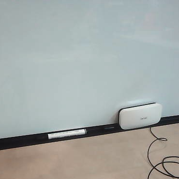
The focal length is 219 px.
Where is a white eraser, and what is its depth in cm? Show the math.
Pixel: (140, 115)
Edge pixels: (138, 106), (142, 127)
Apparent span = sqrt((142 - 138)^2 + (127 - 106)^2) = 21 px
Real span: about 6.4 cm
Distance = focal length * real span / apparent span = 219 * 6.4 / 21 = 66.7 cm
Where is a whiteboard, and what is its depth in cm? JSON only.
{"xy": [32, 58], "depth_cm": 49.9}
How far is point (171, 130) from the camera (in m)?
1.958
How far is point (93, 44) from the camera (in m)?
0.523
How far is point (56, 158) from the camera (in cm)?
161.3
